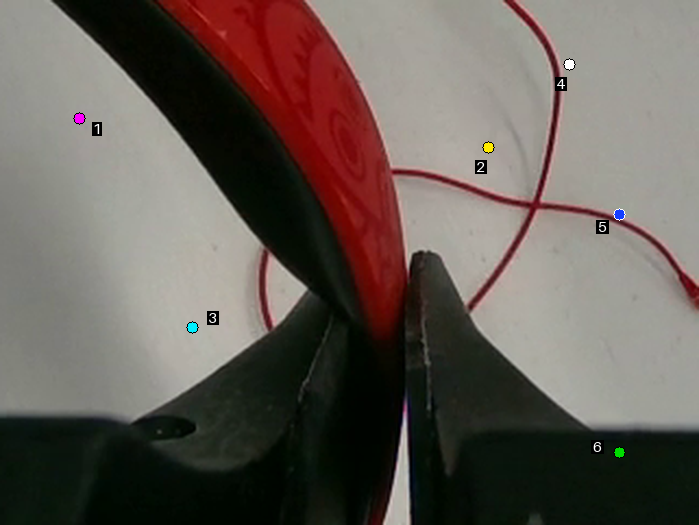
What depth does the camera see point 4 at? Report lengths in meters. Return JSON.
{"estimate_m": 0.43}
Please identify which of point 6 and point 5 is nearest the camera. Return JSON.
{"estimate": "point 6"}
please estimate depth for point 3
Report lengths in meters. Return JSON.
{"estimate_m": 0.38}
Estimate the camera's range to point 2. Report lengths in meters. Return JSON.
{"estimate_m": 0.41}
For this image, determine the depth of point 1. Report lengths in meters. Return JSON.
{"estimate_m": 0.38}
